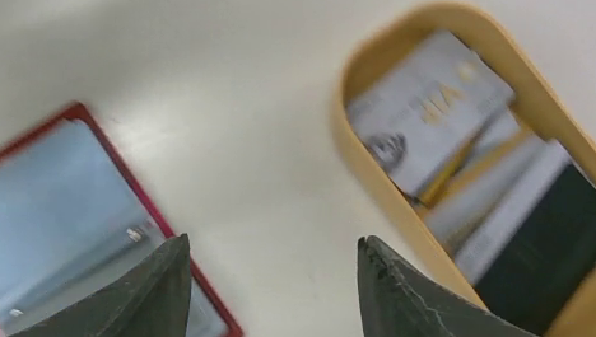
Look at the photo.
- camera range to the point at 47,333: 8.0 cm
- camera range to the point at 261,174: 30.5 cm
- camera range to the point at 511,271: 27.6 cm
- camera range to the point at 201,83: 31.2 cm
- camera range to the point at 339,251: 30.1 cm
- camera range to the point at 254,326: 28.8 cm
